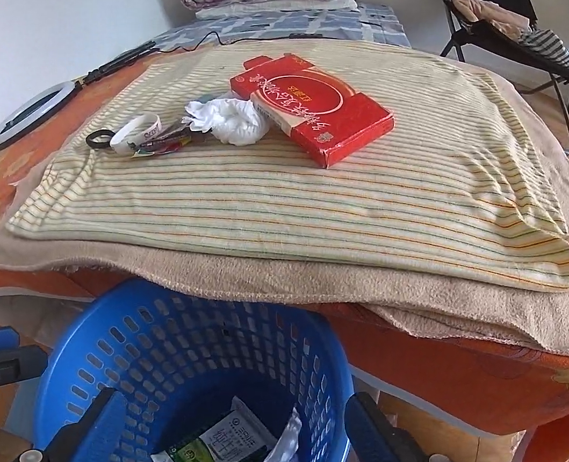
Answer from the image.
### Distance between the green-white packet at pixel column 214, row 453 and the point at column 102, row 105 please
Roughly 576 mm

### Is the separation between the point at column 102, row 105 and the camera under 800 mm? Write 1 for yes and 0 for no.
1

### what's the real distance the point at column 127, row 324 to the point at column 348, row 228
Roughly 223 mm

### What's the distance to the green-white packet at pixel column 214, row 453 from the camera position?
Roughly 329 mm

